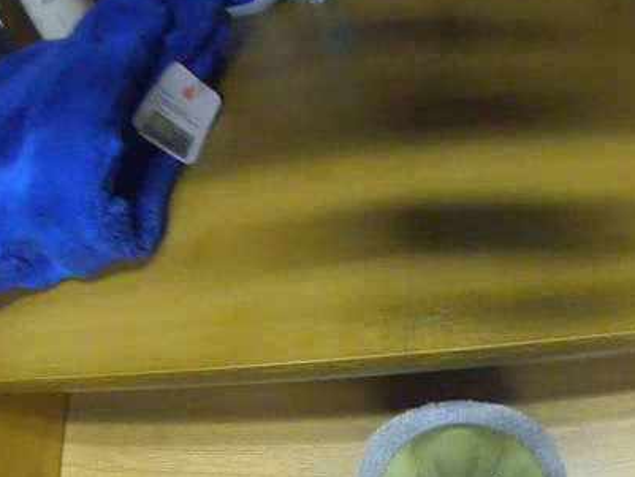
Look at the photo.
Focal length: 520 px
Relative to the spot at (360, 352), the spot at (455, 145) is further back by 0.047 metres.
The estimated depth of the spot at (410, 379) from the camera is 0.248 metres.
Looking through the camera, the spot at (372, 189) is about 0.174 metres away.
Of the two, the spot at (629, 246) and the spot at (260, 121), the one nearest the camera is the spot at (629, 246).
